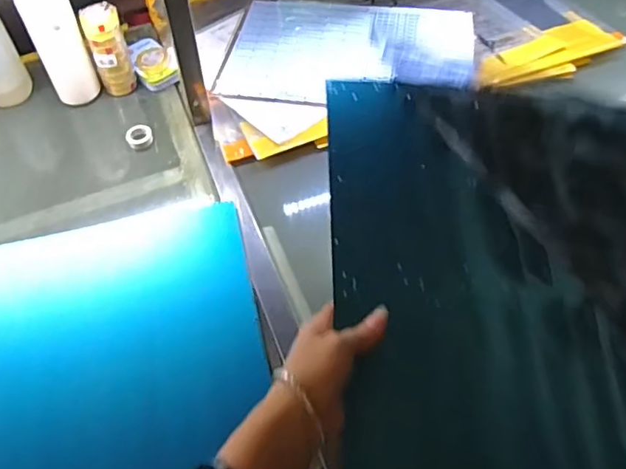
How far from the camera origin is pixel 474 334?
19.20 inches

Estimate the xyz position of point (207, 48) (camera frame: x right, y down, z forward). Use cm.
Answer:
(-17.2, -30.2, 83.8)

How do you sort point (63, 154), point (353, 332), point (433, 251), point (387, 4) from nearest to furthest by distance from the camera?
point (353, 332) < point (433, 251) < point (63, 154) < point (387, 4)

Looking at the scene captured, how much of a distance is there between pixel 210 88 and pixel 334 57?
0.646ft

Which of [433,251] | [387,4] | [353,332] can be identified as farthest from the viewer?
[387,4]

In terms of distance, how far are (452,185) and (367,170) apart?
8.3cm

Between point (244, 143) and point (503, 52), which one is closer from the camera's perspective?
point (244, 143)

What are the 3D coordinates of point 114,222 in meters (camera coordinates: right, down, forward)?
(-0.250, -0.015, 0.658)

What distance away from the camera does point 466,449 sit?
0.497 metres

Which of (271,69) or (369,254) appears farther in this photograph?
(271,69)

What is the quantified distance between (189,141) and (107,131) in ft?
0.565

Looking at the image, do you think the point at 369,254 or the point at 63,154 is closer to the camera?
the point at 369,254

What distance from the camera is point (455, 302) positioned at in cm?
48.7

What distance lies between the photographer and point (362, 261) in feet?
1.634

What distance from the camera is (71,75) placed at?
2.394ft

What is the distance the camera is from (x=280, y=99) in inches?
30.10

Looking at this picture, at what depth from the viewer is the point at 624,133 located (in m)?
0.346

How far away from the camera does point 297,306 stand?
595mm

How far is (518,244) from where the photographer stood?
1.697ft

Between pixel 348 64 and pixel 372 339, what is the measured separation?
0.488 metres

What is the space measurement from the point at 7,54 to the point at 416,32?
0.627m

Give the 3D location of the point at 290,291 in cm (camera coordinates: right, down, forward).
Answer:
(-2.7, 6.1, 60.6)
